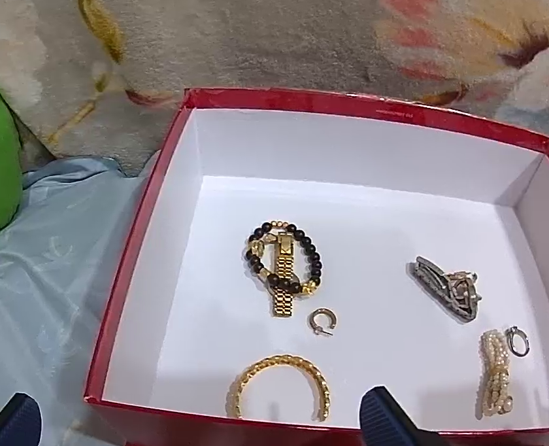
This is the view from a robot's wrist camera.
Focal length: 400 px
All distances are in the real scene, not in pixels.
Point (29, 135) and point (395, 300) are 36.3 cm apart.
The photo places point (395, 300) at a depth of 27.8 cm.
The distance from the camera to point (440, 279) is 28.3 cm.
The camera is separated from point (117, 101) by 33.1 cm.
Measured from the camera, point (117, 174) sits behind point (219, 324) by 12.3 cm.
